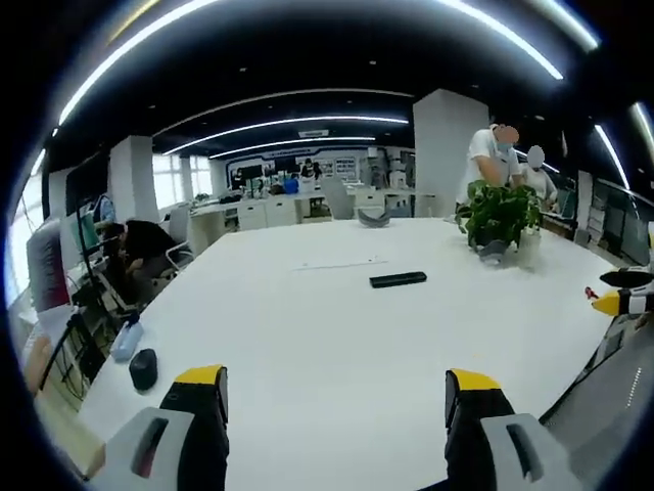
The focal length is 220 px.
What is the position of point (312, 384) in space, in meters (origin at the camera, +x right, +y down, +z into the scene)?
(-0.038, 0.172, 0.274)

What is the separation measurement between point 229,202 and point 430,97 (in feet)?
11.288

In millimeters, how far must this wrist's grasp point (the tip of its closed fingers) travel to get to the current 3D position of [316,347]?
240

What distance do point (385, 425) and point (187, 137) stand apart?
5.370 m

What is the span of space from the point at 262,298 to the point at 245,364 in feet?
0.697

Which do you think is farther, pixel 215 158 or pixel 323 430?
pixel 215 158

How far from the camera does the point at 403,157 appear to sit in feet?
15.902

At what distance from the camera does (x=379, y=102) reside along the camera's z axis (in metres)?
3.163

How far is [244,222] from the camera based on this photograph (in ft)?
8.357

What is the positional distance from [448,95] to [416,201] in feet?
5.700

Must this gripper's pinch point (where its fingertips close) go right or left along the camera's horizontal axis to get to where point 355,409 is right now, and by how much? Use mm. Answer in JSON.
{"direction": "right", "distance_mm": 23}

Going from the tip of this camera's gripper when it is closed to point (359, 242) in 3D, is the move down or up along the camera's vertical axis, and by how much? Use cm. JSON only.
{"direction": "up", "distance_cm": 13.0}

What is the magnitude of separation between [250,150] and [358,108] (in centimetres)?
295.3

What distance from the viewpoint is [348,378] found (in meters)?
0.280

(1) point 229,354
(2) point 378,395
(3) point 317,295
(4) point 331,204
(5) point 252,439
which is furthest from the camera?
(4) point 331,204

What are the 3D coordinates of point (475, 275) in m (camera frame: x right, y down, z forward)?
(0.395, 0.035, 0.535)

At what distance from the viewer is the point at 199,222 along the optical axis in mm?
2667

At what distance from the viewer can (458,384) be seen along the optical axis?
0.265ft

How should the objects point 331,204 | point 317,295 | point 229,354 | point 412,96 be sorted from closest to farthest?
point 229,354
point 317,295
point 331,204
point 412,96

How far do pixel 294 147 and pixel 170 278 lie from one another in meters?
4.506

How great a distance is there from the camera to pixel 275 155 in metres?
4.830

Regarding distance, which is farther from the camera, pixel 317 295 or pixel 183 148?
pixel 183 148

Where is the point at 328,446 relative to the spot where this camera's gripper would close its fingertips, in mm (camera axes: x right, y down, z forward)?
(-9, 159, 58)

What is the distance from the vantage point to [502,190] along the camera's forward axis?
590 mm

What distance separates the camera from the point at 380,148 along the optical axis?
490.4 centimetres

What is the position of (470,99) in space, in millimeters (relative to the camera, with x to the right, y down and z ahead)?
(1836, -2285, 1930)
